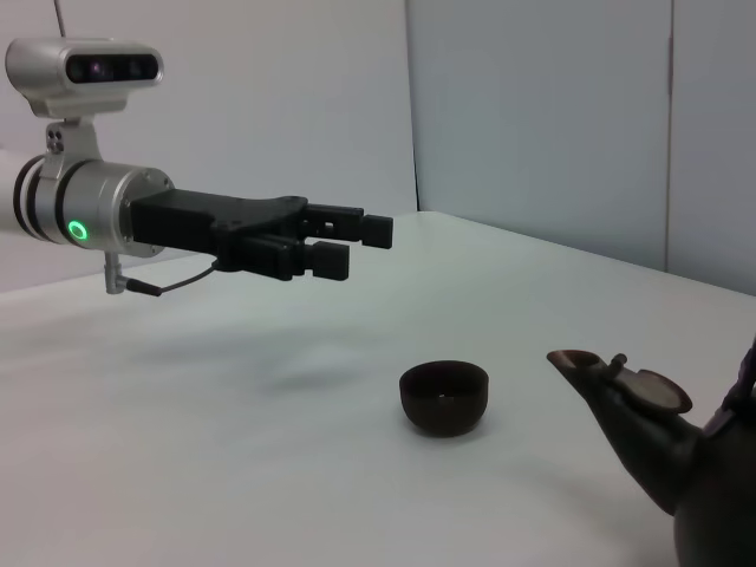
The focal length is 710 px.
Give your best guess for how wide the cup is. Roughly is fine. roughly 49 mm
